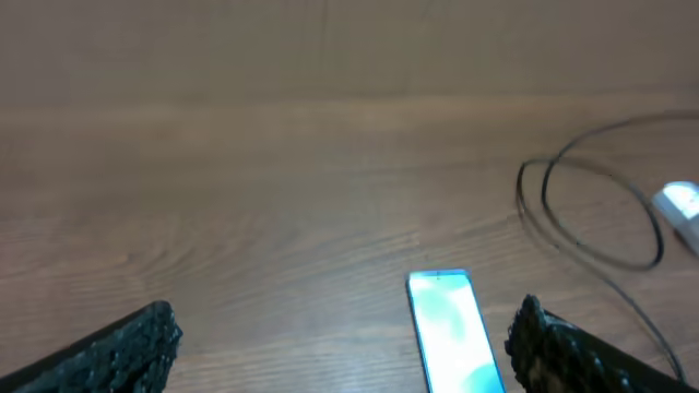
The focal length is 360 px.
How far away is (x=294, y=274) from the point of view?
0.40 m

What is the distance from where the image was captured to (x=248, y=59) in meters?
0.51

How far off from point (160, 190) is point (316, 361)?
0.28 meters

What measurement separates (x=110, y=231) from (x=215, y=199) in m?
0.12

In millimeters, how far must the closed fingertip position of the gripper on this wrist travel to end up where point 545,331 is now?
49

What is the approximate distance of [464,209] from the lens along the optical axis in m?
0.49

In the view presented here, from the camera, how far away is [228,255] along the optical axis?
404mm

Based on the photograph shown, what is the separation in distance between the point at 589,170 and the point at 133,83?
27.80 inches

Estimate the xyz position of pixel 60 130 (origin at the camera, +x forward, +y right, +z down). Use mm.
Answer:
(481, -397, -91)

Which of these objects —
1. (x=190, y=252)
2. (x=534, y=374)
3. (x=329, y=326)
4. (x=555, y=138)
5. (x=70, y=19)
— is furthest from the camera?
(x=555, y=138)

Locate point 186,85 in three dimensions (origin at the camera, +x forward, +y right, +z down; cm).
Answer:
(52.6, -24.5, -16.6)

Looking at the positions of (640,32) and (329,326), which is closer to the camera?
(329,326)

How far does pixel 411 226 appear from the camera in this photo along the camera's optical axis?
458 mm

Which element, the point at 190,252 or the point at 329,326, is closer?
the point at 329,326

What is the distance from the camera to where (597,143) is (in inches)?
23.80

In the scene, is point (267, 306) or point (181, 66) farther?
point (181, 66)

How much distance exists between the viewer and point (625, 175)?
1.859 ft

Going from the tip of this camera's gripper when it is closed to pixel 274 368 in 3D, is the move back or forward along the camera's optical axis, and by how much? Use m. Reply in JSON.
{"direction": "forward", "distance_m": 0.247}

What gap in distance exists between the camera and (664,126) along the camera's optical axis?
2.160ft

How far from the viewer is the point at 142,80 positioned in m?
0.51

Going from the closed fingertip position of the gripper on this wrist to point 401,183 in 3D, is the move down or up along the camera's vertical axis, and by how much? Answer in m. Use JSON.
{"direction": "up", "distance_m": 0.052}

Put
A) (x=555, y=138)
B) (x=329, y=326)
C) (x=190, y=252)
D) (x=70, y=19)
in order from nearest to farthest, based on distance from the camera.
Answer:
(x=329, y=326)
(x=190, y=252)
(x=70, y=19)
(x=555, y=138)

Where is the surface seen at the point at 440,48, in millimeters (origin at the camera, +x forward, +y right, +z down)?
(560, 143, -236)

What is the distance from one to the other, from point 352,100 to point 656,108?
1.993ft

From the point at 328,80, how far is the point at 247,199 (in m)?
0.24

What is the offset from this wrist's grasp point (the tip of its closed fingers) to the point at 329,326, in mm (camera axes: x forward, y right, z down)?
(277, -21, 103)

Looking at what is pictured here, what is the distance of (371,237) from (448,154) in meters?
0.20
